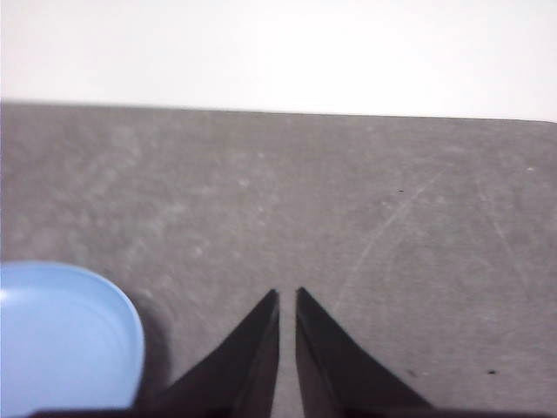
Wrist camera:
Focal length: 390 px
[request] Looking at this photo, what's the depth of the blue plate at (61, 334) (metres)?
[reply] 0.263
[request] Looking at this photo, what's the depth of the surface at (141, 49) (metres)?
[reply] 0.649
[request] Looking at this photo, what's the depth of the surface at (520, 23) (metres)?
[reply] 0.624
